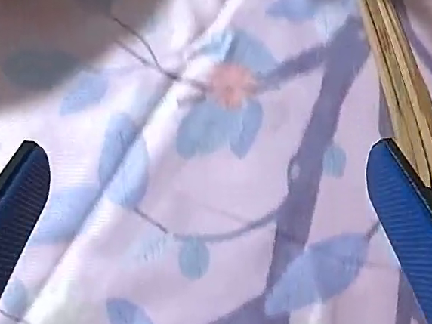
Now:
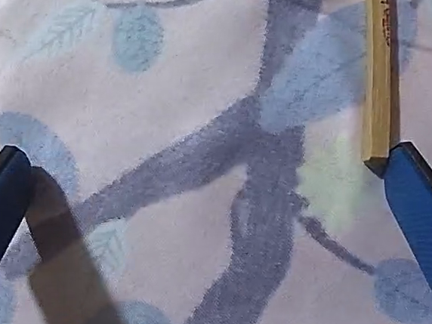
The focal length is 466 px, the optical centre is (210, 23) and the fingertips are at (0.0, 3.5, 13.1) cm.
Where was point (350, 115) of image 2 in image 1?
[319, 306]
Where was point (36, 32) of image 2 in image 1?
[129, 249]
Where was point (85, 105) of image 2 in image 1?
[161, 296]
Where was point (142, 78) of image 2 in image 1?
[196, 282]
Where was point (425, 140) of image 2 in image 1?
[362, 322]
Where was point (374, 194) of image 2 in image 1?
out of view
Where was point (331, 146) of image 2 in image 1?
out of view
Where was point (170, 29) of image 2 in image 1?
[214, 254]
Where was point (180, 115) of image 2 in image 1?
[218, 304]
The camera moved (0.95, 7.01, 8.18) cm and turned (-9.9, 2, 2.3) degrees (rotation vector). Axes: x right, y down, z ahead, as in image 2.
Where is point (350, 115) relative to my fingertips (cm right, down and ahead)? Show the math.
In image 1: (319, 306)
Lens distortion: too large to triangulate
Depth ~ 12.1 cm
Right of the camera ~ 3.8 cm
Down from the camera ~ 2.5 cm
From the fingertips = (right, down, depth) - fingertips = (3.8, 2.5, 12.1) - (0.0, 3.5, 13.1) = (3.8, -1.0, -1.0) cm
Would the fingertips close on that exact spot? maybe
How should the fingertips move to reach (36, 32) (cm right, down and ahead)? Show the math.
In image 1: (129, 249)
Lens distortion: too large to triangulate
Depth ~ 13.1 cm
Right of the camera ~ -5.1 cm
Down from the camera ~ 0.3 cm
From the fingertips = (right, down, depth) - fingertips = (-5.1, 0.3, 13.1) - (0.0, 3.5, 13.1) = (-5.1, -3.2, 0.0) cm
Would the fingertips close on that exact spot? no
